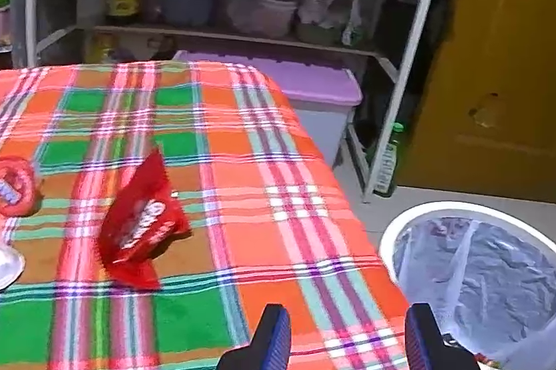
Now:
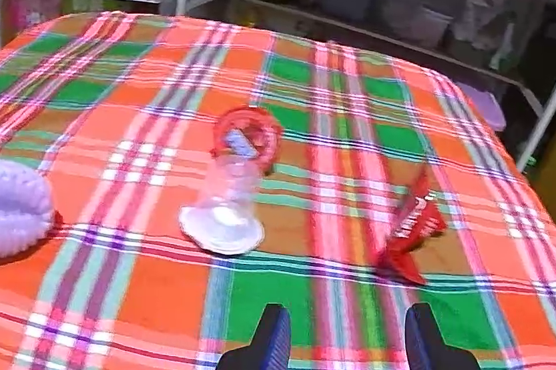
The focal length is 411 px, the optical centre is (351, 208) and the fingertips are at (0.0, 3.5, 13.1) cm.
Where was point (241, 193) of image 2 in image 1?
[10, 234]
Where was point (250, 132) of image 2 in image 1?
[10, 178]
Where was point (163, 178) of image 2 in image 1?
out of view
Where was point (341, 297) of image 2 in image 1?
[77, 314]
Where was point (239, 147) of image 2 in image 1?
[6, 194]
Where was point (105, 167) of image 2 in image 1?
out of view
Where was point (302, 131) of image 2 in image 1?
[78, 160]
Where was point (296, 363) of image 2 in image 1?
out of view
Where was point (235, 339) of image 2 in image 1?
out of view
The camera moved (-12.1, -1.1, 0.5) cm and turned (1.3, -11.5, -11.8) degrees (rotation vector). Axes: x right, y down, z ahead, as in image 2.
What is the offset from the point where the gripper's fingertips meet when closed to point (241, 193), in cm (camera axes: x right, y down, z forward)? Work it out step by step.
Match in image 1: (10, 234)
Lens distortion: too large to triangulate
Depth ≈ 25.3 cm
Right of the camera = (x − centre x) × depth / focal length = (241 − 351) × 25.3 / 411 = -6.8 cm
Down from the camera = (y − centre y) × depth / focal length = (193 − 208) × 25.3 / 411 = -0.9 cm
Offset = (right, down, depth) − fingertips = (-6.8, -0.9, 25.3) − (0.0, 3.5, 13.1) = (-6.8, -4.4, 12.2) cm
Between the fingers? no
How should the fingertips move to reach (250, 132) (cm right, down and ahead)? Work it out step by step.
Match in image 1: (10, 178)
Lens distortion: too large to triangulate
Depth ≈ 25.7 cm
Right of the camera ≈ -6.5 cm
Down from the camera ≈ -4.9 cm
Offset = (right, down, depth) − fingertips = (-6.5, -4.9, 25.7) − (0.0, 3.5, 13.1) = (-6.5, -8.4, 12.6) cm
Between the fingers? no
